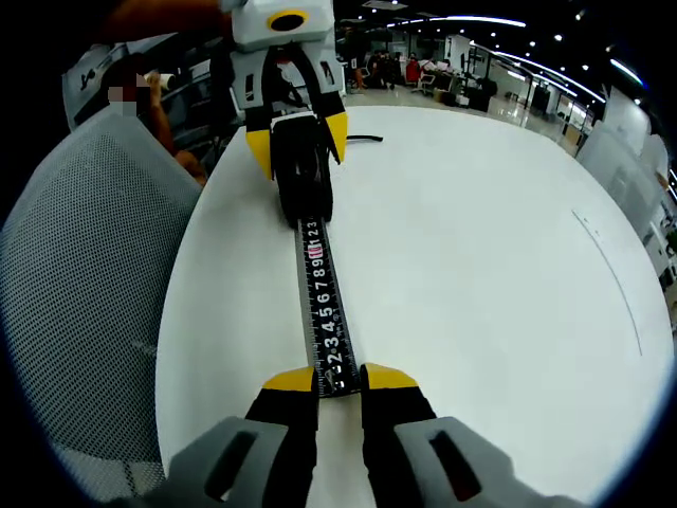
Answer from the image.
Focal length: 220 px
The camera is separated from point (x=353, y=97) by two hundred ninety-seven centimetres.
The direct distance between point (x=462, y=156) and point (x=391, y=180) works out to sixteen centimetres.
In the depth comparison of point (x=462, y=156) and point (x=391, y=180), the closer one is point (x=391, y=180).
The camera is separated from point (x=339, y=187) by twenty-four centimetres.
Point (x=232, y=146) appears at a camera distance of thirty-five centimetres.
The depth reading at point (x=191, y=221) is twenty-two centimetres.
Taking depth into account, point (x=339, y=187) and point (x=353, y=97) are three hundred seventy-seven centimetres apart.
